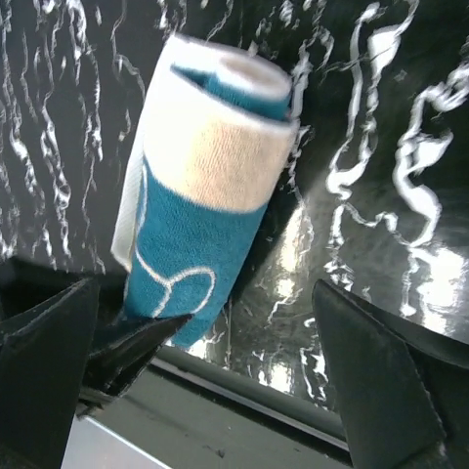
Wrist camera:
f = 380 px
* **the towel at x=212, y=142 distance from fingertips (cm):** 7.9
